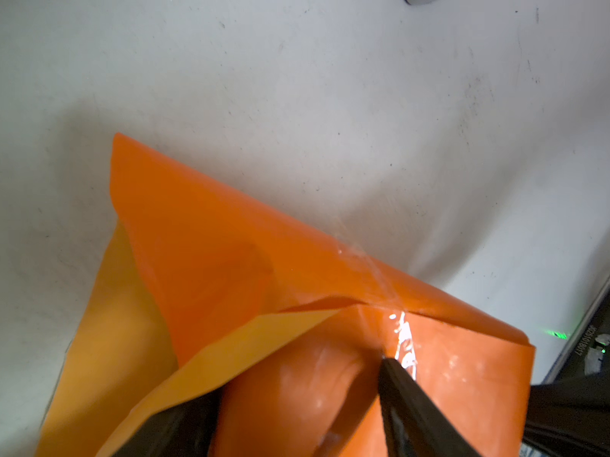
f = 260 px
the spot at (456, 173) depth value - 20.4 cm
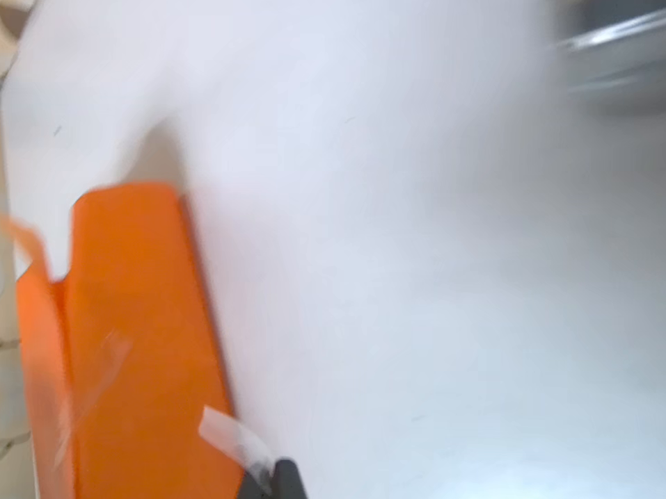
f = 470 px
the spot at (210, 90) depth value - 24.7 cm
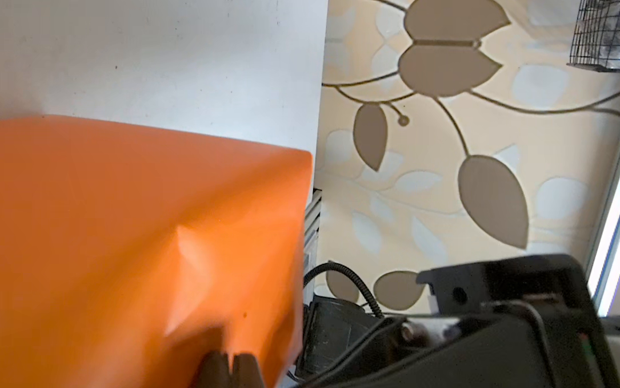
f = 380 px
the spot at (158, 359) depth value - 7.5 cm
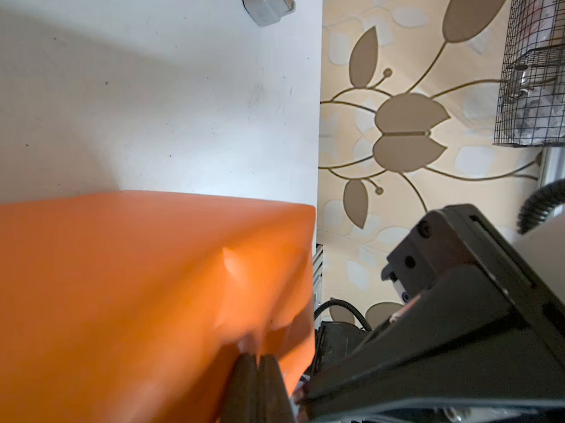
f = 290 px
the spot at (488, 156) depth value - 57.2 cm
